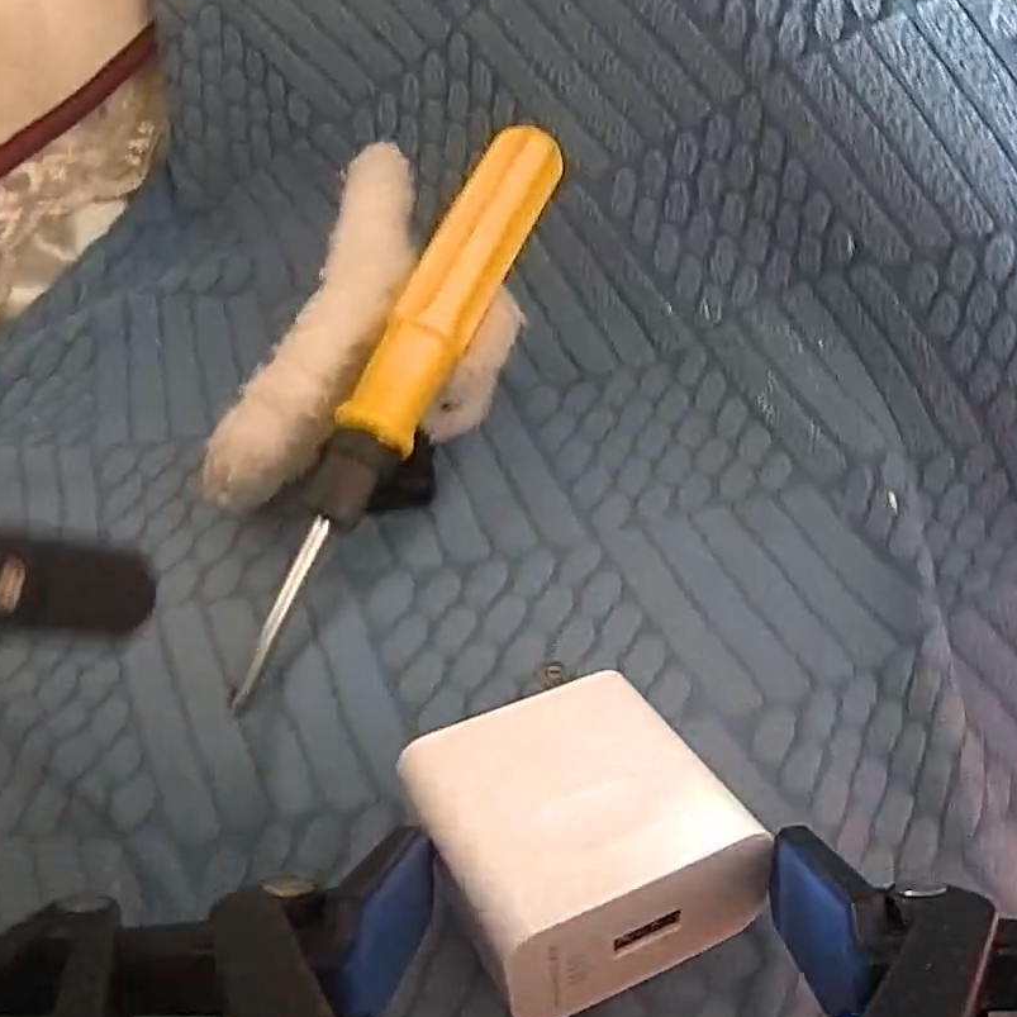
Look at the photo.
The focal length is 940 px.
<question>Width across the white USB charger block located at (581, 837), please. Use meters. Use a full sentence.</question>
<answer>A gripper closing on the white USB charger block located at (581, 837) needs an opening of about 0.039 m.</answer>
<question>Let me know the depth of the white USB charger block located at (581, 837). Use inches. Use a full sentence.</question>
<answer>The depth of the white USB charger block located at (581, 837) is 4.9 in.</answer>
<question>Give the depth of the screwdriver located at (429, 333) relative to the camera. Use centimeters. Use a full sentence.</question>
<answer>Seen from the camera, the screwdriver located at (429, 333) lies at a depth of 20.8 cm.</answer>
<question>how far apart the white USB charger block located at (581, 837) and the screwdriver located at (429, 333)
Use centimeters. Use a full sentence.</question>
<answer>The distance from the white USB charger block located at (581, 837) to the screwdriver located at (429, 333) is 13.2 cm.</answer>
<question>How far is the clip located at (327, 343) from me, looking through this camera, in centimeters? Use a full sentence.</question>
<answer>Seen from the camera, the clip located at (327, 343) lies at a depth of 20.8 cm.</answer>
